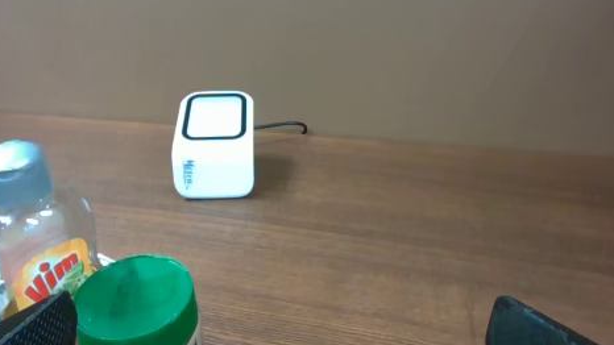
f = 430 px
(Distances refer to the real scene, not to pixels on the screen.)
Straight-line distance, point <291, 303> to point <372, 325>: sixty-four millimetres.
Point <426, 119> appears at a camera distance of five hundred ninety-nine millimetres.
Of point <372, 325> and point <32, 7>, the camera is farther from point <32, 7>.
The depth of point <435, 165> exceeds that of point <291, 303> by two hundred fourteen millimetres.
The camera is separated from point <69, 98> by six hundred seventy-three millimetres.
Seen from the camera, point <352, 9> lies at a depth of five hundred forty-one millimetres.
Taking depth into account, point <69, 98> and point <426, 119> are five hundred sixty-one millimetres apart.
